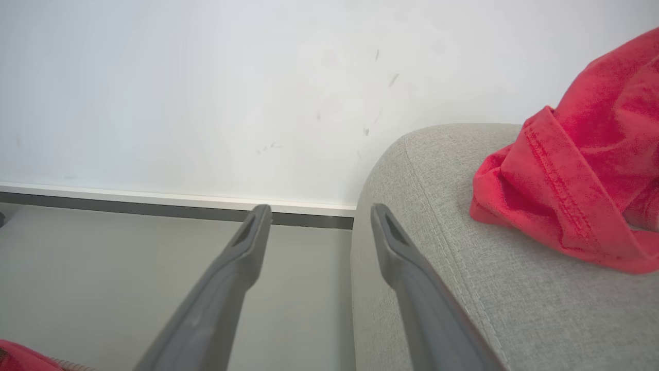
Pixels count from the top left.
The distance of the white wall @ [206, 78] from the seat @ [437, 217] is about 17 inches.
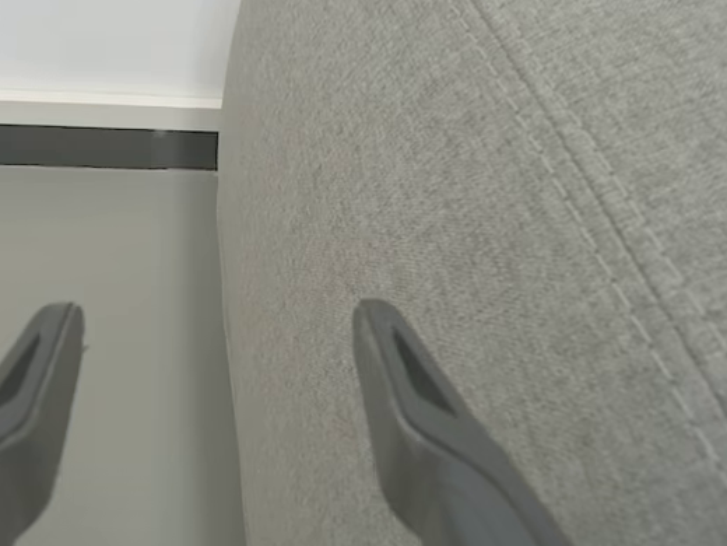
The distance of the spot at [583, 251] from the spot at [0, 524] is about 4 inches.
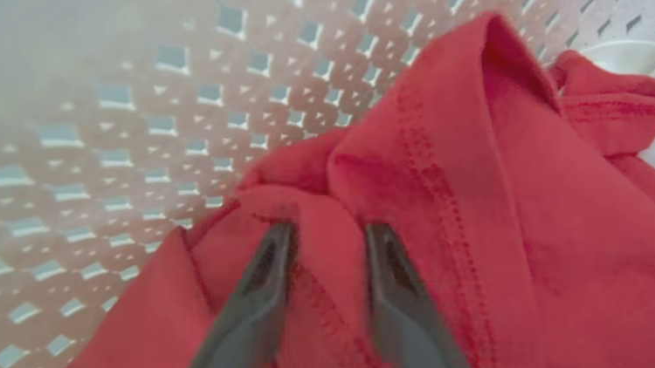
The distance of the perforated basket wall @ [116, 107] from the spot at [288, 114] is about 2 inches.
